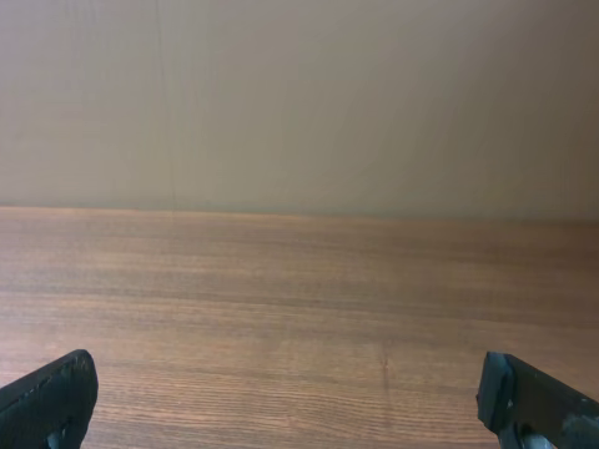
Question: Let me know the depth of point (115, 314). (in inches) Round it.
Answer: Roughly 16 inches from the viewpoint.

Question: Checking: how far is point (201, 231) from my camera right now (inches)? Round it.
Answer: 23 inches from the camera.

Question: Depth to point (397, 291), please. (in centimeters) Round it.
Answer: About 45 centimeters from the camera.

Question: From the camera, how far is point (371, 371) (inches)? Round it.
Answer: 14 inches from the camera.

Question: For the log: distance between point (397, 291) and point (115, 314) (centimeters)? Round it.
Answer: They're about 30 centimeters apart.

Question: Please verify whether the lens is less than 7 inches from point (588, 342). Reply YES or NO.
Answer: NO

